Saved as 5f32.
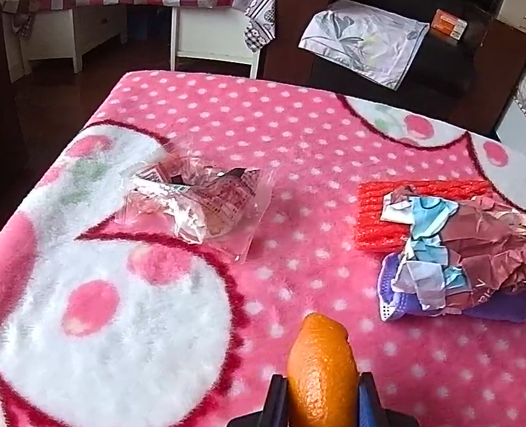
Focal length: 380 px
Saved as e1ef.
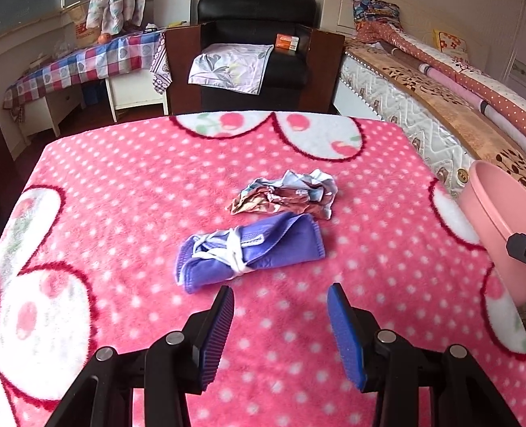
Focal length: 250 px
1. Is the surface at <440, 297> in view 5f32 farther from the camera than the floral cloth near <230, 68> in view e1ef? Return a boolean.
false
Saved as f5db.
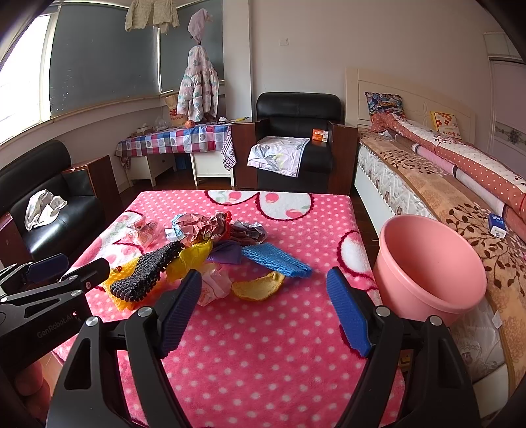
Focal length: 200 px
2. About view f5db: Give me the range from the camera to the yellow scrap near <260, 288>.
0.244m
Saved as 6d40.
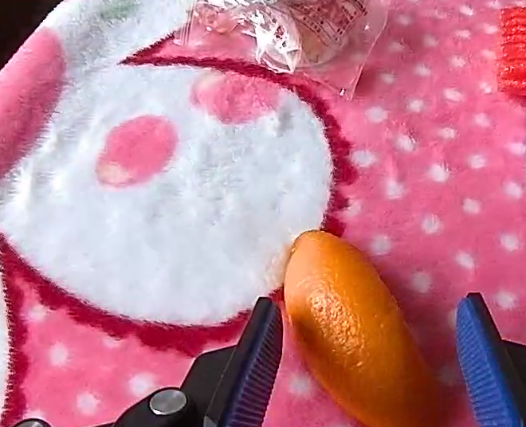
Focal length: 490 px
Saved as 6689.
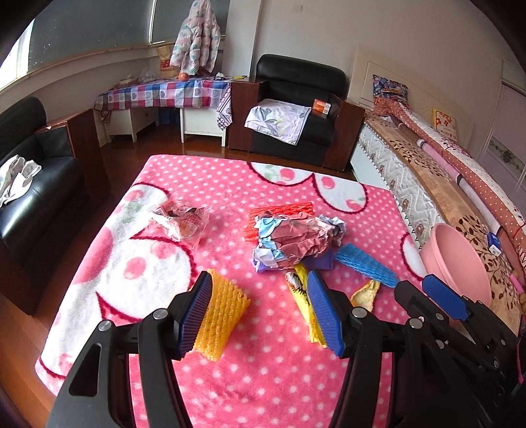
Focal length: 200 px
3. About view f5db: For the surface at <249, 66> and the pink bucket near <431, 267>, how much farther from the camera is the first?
1.315m
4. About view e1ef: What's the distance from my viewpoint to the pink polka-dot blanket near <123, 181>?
0.217m
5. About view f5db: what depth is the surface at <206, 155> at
1.638m
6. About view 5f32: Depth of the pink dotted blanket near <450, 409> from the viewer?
0.146m
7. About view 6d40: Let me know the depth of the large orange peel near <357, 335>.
0.123m
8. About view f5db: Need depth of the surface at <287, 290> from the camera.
0.247m
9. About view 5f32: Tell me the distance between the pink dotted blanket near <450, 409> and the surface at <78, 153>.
0.287m
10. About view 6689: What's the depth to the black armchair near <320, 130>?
1.250m
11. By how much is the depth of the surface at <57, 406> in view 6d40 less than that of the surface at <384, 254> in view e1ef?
0.050m
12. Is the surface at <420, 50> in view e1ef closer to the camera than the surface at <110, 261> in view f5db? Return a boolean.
false
